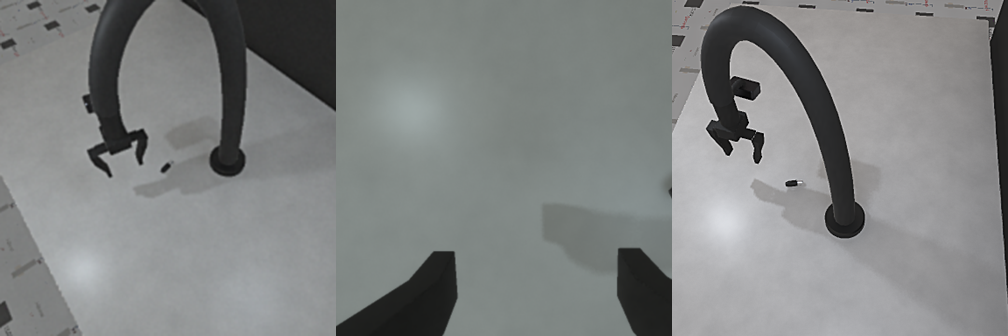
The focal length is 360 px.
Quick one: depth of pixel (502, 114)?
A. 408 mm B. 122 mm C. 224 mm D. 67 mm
C.
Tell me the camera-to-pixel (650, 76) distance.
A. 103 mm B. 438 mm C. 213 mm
C.
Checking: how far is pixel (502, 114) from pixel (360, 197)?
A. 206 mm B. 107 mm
B.
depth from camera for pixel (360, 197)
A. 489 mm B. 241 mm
B.
